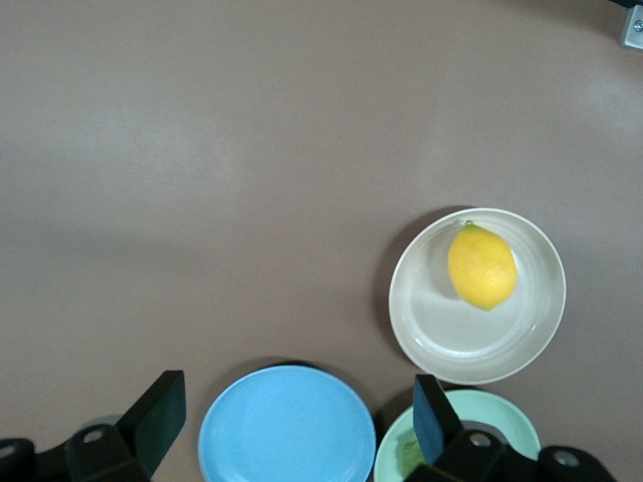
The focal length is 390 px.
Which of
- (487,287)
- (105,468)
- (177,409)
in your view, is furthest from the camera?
(487,287)

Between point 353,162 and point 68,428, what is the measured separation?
44.4 cm

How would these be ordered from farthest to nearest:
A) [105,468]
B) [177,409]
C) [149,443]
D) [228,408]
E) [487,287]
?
[228,408] > [487,287] > [177,409] > [149,443] > [105,468]

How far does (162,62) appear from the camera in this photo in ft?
1.31

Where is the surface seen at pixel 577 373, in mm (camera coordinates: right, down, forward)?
(305, 154, 466)

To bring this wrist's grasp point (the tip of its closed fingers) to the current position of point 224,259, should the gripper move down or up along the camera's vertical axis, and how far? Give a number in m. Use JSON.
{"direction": "up", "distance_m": 0.047}

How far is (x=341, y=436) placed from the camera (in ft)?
1.49

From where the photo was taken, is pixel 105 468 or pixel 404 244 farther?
pixel 404 244

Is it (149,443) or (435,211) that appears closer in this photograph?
(149,443)

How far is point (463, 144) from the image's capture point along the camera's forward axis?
1.391 ft

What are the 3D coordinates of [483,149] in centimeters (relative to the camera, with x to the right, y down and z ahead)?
(17.5, -10.6, 42.6)

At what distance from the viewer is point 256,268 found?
431 millimetres

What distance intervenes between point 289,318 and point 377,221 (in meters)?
0.15

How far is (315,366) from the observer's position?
0.45 meters

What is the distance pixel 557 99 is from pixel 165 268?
468 mm

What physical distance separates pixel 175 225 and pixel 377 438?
342 mm

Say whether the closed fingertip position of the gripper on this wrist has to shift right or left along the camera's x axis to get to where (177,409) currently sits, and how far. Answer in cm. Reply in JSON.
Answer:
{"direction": "left", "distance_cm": 4.4}

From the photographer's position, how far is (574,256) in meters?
0.45

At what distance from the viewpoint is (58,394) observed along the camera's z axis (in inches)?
17.28

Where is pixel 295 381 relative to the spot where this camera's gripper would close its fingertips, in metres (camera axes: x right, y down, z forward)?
(-0.022, 0.093, 0.279)

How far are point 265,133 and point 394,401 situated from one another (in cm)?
34.0

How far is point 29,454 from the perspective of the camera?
9.8 cm

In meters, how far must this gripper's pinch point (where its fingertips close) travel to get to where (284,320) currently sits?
0.28

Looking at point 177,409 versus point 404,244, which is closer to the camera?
point 177,409

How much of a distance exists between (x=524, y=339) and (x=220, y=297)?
349 mm

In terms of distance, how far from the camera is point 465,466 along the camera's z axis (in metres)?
0.09

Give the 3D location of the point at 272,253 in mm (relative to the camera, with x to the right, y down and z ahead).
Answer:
(-57, 9, 430)
